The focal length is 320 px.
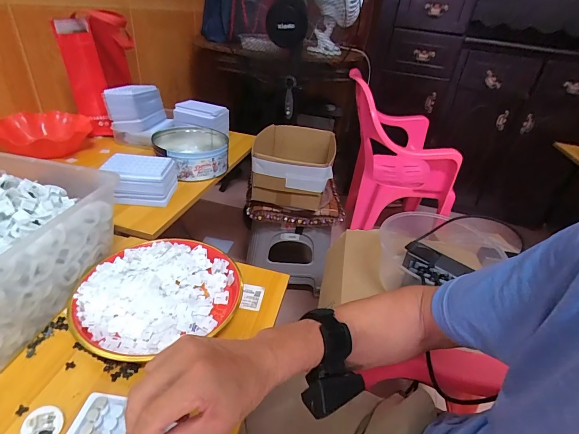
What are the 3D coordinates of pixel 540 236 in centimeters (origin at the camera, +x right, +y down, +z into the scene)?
(104.2, 8.1, 135.1)

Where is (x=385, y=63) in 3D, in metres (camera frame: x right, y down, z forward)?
(0.328, -0.527, 1.112)

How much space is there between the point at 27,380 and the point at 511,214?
5.216 feet

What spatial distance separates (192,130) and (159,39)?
471mm

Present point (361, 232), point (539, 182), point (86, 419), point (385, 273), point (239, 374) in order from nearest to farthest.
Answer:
point (239, 374) → point (86, 419) → point (385, 273) → point (361, 232) → point (539, 182)

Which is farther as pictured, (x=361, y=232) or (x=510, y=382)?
(x=361, y=232)

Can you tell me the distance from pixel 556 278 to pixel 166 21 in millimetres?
1139

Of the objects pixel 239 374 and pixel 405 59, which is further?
pixel 405 59

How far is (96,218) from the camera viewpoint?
454 millimetres

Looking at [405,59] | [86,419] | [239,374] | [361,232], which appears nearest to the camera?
[239,374]

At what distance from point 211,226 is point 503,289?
1.31 m

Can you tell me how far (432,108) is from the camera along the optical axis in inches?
48.78

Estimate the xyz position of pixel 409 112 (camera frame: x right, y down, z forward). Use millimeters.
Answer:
(462, -405, 1256)

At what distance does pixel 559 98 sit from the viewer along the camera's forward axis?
110.7cm

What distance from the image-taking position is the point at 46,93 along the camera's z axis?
81.9cm

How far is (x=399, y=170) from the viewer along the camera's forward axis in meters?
1.32

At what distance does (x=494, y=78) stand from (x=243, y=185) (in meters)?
1.14

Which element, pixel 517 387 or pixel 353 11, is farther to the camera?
pixel 353 11

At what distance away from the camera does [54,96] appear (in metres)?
0.84

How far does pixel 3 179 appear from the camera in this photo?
45.2cm

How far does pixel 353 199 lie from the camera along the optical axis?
1.43m

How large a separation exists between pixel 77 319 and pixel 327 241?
2.384ft

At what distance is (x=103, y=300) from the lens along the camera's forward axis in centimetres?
42.6
